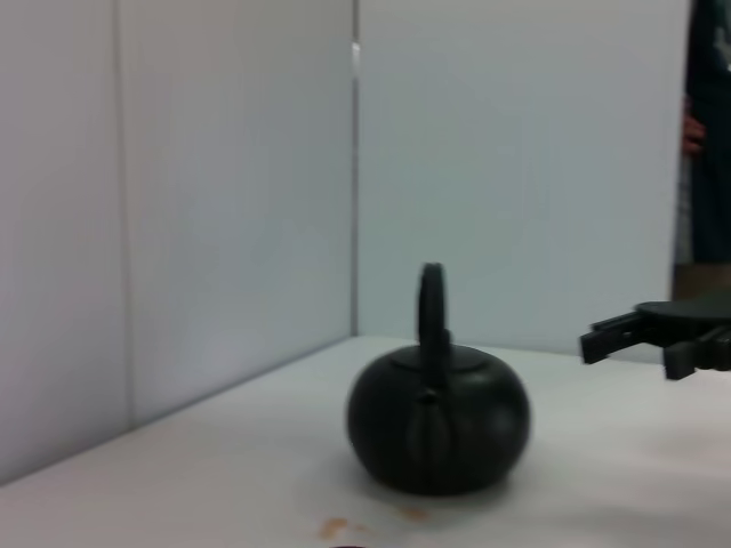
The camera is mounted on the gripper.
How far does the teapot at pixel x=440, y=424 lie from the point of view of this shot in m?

The depth is 0.449 metres.

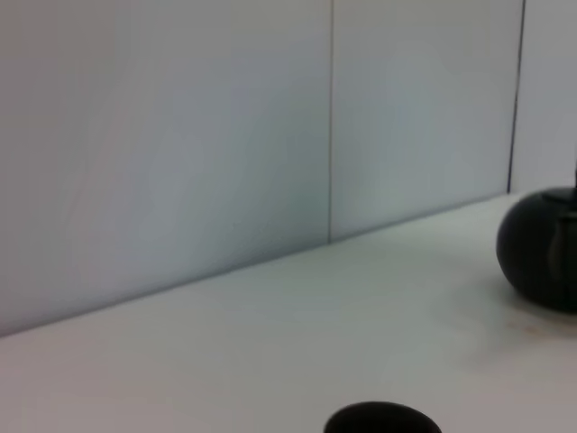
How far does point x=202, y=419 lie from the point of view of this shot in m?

The depth is 0.306 metres.

